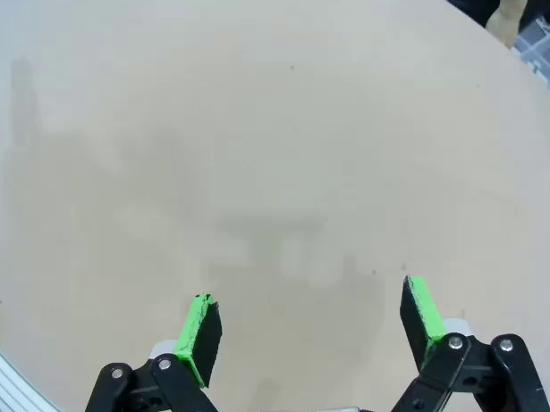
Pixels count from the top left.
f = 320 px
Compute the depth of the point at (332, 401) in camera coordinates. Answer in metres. roughly 0.261m
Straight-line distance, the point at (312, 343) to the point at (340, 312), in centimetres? roughly 3.7cm
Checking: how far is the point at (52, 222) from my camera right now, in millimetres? roughly 251mm
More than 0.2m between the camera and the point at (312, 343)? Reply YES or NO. YES
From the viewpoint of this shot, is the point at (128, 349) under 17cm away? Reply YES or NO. NO
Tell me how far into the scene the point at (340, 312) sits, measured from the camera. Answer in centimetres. roughly 27.4cm
